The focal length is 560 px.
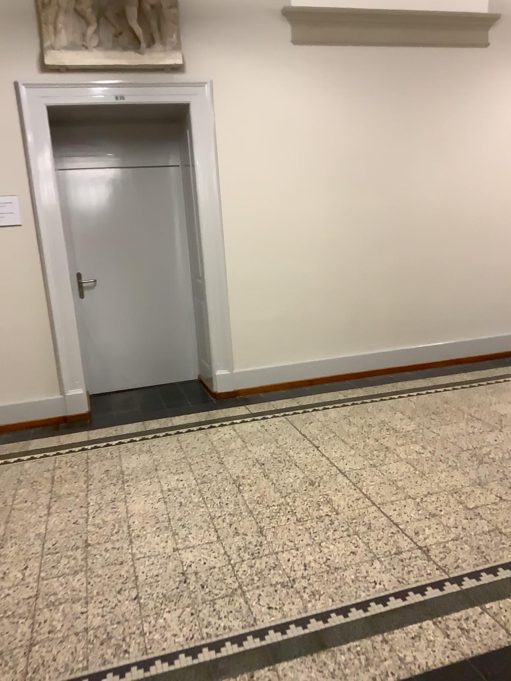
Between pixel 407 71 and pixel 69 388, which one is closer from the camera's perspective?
pixel 69 388

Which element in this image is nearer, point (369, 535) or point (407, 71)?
point (369, 535)

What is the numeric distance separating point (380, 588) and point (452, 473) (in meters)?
1.12

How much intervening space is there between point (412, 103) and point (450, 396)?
2.49m

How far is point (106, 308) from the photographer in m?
4.97

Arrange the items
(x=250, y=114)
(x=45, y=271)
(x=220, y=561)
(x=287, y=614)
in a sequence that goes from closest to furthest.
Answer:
(x=287, y=614), (x=220, y=561), (x=45, y=271), (x=250, y=114)

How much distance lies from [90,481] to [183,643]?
1.53m

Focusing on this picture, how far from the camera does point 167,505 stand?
3.00 m

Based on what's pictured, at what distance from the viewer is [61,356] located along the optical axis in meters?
4.33

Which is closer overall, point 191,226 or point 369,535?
point 369,535

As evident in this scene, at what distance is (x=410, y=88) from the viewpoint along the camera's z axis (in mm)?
4785

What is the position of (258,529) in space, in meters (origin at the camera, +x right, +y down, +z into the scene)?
(0.02, 0.94, 2.70)

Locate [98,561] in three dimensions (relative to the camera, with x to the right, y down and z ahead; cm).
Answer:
(-70, 102, 253)

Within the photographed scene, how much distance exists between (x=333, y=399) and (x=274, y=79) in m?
2.58

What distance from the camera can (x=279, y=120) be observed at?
179 inches

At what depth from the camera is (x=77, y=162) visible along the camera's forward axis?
473cm

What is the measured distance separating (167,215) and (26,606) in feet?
11.4

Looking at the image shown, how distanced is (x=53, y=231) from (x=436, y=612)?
3.46m

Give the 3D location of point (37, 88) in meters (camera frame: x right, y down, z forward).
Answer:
(-1.52, -1.72, 3.96)

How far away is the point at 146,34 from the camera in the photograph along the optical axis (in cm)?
413

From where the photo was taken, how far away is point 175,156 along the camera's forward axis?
16.1 ft

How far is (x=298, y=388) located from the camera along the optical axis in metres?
4.91

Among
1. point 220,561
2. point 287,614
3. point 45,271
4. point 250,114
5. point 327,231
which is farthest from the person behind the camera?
point 327,231
